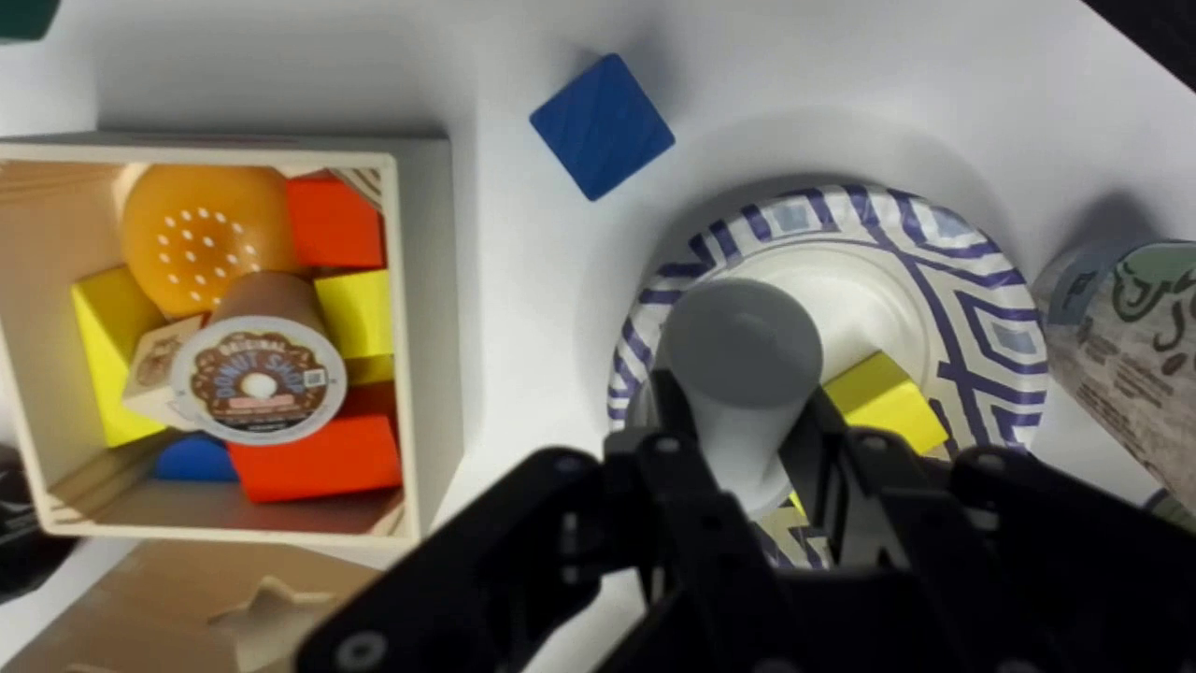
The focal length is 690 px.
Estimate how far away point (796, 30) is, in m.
0.23
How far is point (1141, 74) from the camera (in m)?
0.24
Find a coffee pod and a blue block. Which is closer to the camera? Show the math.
Coffee pod: pixel (259, 377), depth ~ 21.9 cm
Blue block: pixel (600, 124), depth ~ 19.0 cm
Compare the depths: 19.0 < 21.9
Answer: blue block
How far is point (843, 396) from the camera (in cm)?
26.2
